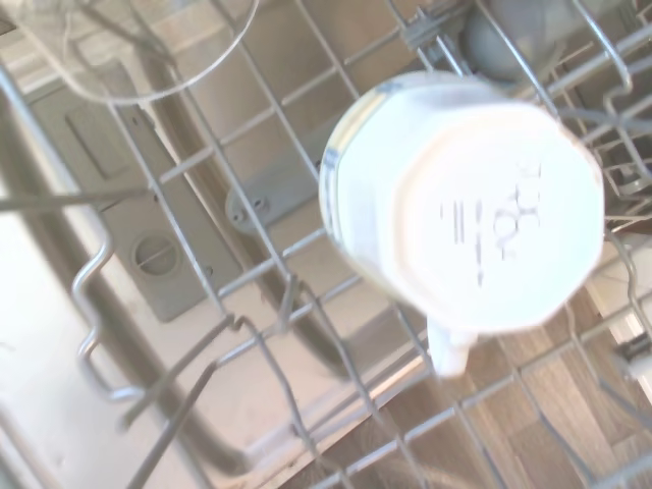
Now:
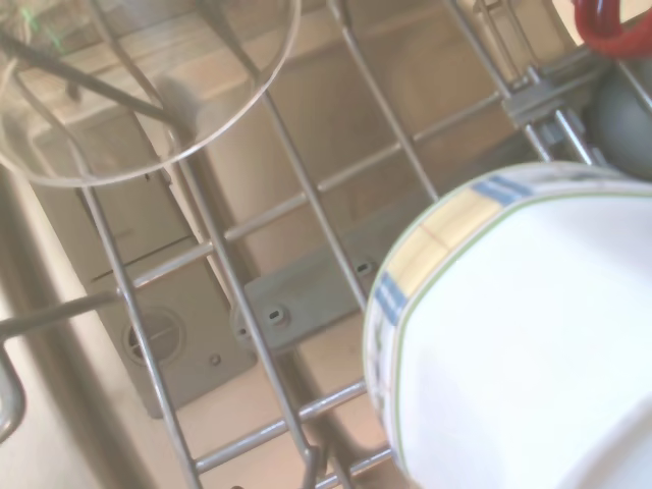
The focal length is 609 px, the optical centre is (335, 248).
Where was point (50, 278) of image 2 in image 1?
[63, 213]
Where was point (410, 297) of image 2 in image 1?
[340, 151]
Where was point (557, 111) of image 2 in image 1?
[437, 37]
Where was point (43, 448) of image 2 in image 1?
[75, 350]
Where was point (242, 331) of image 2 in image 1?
[236, 217]
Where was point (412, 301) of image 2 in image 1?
[341, 152]
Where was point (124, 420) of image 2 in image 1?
[139, 324]
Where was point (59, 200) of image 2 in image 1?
[62, 146]
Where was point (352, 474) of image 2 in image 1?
[322, 300]
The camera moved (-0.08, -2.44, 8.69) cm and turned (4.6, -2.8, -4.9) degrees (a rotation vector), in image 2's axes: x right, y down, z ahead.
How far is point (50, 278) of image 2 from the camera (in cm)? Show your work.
Same point in image 1: (63, 213)
Lens distortion: small
Without the rotation = (63, 213) rotated by (-4.6, 2.8, 4.9) degrees = (100, 241)
Shift in x = 100 - 50 = 50 px
Pixels from centre = 100 - 335 = -235 px
Depth = (focal length * move right - pixels from centre * move ahead) / shift = (609 * (-0.08) - (-235) * 8.69) / 50 = (-48.72 - (-2042.15)) / 50 = 1993.43 / 50 = 39.9 cm
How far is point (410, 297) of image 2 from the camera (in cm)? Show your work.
Same point in image 1: (340, 151)
Lens distortion: small
Without the rotation = (340, 151) rotated by (-4.6, 2.8, 4.9) degrees = (376, 202)
Shift in y = 202 - 297 = -95 px
Pixels from centre = 202 - 248 = -46 px
Depth = (focal length * move down - pixels from centre * move ahead) / shift = (609 * (-2.44) - (-46) * 8.69) / (-95) = (-1485.96 - (-399.74)) / (-95) = -1086.22 / (-95) = 11.4 cm
